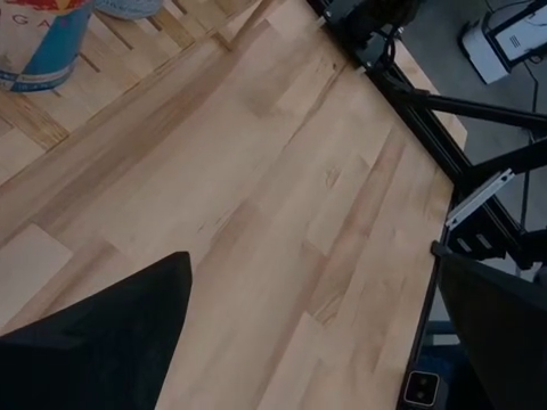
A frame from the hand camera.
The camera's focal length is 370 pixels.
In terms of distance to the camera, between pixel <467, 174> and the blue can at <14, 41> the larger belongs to pixel <467, 174>.
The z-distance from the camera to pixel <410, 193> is 64.6 centimeters.
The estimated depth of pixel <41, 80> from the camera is 17.2 centimeters.
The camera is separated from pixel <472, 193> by 72.0 centimeters.
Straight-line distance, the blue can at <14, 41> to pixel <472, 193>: 76.3 centimeters.
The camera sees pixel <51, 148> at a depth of 18.1 centimeters.
